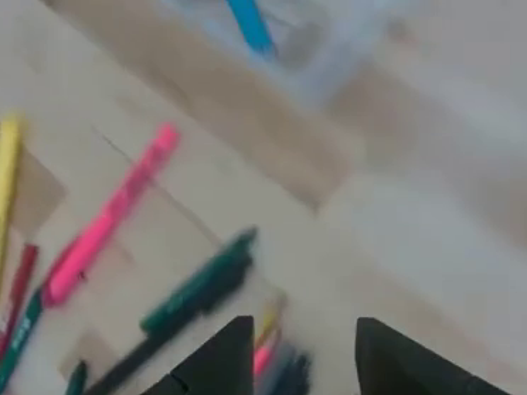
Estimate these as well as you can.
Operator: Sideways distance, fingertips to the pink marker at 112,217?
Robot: Something like 10.3 centimetres to the left.
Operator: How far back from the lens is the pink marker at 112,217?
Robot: The depth is 28.3 centimetres.
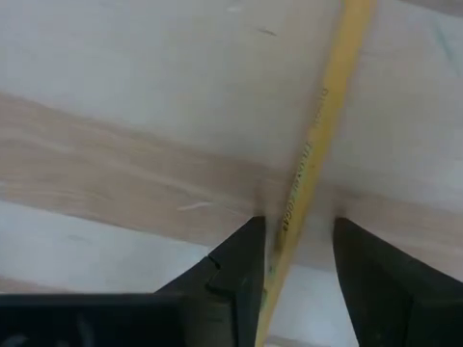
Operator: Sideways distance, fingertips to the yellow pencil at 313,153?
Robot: Something like 0.2 centimetres to the right.
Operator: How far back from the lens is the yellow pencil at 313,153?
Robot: The depth is 9.3 centimetres.
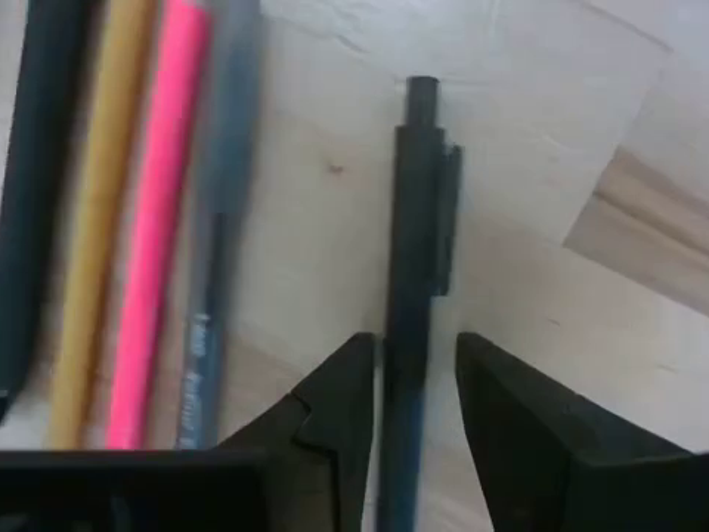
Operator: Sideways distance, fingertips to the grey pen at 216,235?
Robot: Something like 4.4 centimetres to the left.
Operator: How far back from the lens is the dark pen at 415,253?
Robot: The depth is 10.0 centimetres.
